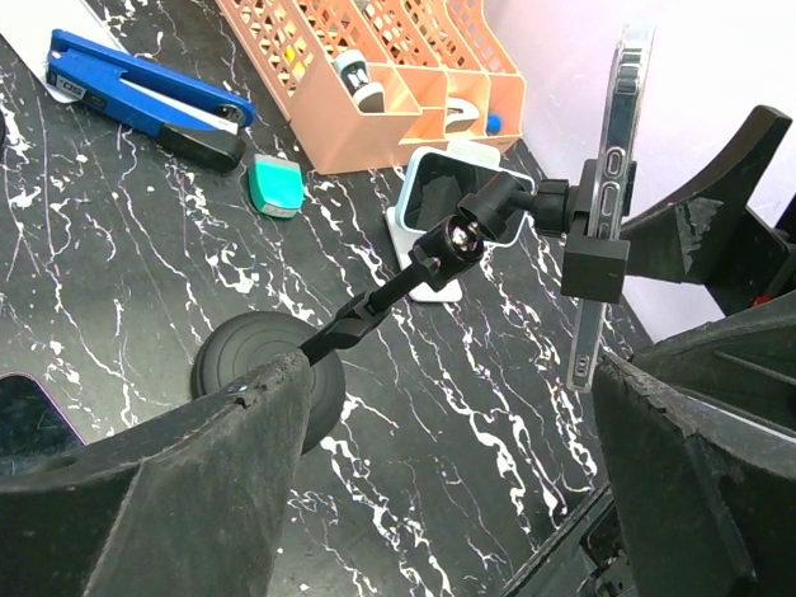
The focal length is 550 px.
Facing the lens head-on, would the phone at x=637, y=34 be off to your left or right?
left
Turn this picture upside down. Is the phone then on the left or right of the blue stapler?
left
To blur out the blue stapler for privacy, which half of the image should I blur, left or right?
left
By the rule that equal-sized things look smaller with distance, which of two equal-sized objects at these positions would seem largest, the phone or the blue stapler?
the phone
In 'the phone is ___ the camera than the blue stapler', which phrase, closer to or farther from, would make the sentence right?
closer to
